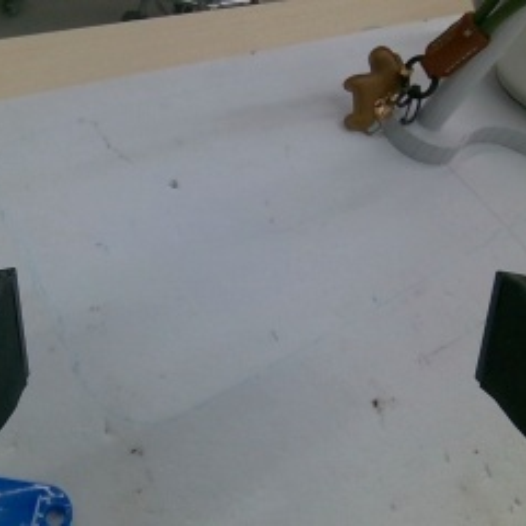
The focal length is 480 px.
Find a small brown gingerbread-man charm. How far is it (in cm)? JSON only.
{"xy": [375, 86], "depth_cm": 31.9}
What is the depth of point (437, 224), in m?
0.300
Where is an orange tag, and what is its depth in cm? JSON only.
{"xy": [463, 38], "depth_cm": 27.5}
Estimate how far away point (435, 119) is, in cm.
32.4
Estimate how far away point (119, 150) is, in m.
0.275
